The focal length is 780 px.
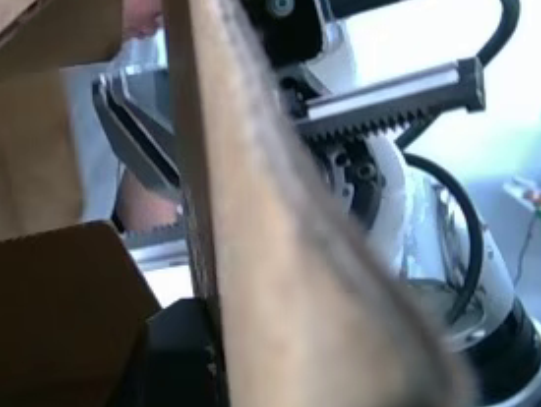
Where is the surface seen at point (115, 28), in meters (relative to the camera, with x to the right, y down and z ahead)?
(-0.027, -0.030, 0.133)

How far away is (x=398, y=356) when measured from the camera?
0.053m

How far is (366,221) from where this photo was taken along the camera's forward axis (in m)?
0.268

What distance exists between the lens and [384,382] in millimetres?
52

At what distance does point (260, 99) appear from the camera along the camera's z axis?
0.204 feet

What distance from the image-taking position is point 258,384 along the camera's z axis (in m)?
0.060

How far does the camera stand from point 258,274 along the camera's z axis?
60 millimetres

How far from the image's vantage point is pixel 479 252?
1.081 ft

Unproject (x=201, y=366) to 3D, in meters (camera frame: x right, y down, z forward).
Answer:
(-0.007, 0.015, 0.073)

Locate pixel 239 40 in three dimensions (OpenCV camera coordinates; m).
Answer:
(-0.003, -0.013, 0.062)

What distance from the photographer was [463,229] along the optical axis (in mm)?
328

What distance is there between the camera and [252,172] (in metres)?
0.061
